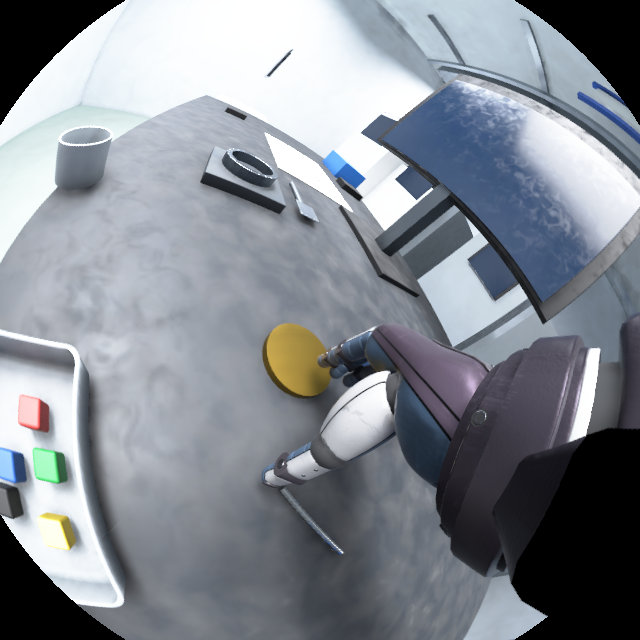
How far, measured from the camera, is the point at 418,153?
500mm

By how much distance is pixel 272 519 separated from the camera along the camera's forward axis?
0.10 m

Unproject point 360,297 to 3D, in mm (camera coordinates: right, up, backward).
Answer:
(66, 36, -361)

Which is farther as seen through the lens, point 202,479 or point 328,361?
point 328,361

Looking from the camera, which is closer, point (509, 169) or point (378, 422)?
point (378, 422)

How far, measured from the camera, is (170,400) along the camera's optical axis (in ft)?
0.36

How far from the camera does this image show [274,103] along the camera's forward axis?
2.04 metres

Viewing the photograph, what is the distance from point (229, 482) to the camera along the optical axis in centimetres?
10.6

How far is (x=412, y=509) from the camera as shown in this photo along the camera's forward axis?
179 mm

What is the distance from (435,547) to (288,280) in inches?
15.91

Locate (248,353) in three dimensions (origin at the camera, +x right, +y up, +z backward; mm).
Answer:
(-56, -26, -170)

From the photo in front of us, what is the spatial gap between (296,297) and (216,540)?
234 mm

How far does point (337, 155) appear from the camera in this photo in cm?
98.5

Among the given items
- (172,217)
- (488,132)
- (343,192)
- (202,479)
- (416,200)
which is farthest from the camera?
(416,200)

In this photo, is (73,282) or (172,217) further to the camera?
(172,217)

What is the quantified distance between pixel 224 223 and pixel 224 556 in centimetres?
30.6

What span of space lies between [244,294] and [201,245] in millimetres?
69

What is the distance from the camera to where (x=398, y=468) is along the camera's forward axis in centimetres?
20.5

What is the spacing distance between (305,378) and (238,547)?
0.14 meters

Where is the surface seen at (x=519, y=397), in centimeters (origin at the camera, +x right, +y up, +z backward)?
(3.5, -1.4, -2.7)

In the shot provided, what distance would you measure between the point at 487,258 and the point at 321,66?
3205 millimetres

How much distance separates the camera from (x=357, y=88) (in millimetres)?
2007

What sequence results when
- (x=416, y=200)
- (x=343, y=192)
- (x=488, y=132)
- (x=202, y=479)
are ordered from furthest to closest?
(x=416, y=200) → (x=343, y=192) → (x=488, y=132) → (x=202, y=479)
